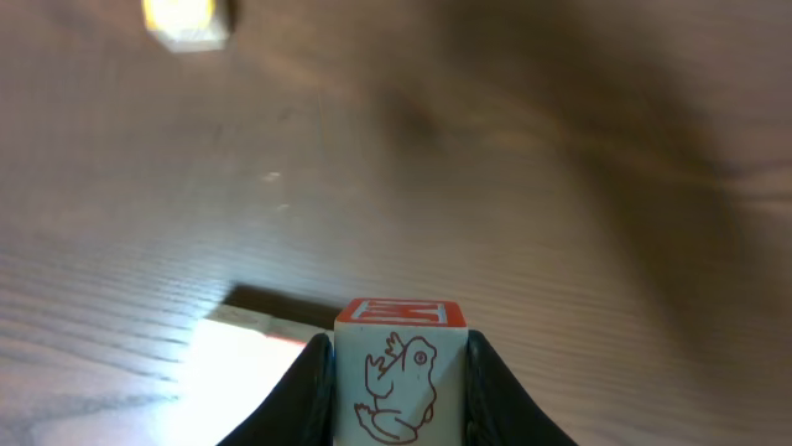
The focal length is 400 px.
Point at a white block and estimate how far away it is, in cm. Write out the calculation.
Location: (400, 336)
Edge pixels: (337, 372), (464, 372)
Span in the image = 464 − 337 = 127 px
Real span ≈ 2.6 cm
Distance from the camera = focal length × real span / span in the image = 400 × 2.6 / 127 = 8.2 cm
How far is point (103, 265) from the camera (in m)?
0.228
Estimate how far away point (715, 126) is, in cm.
28.0
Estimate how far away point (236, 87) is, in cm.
23.6
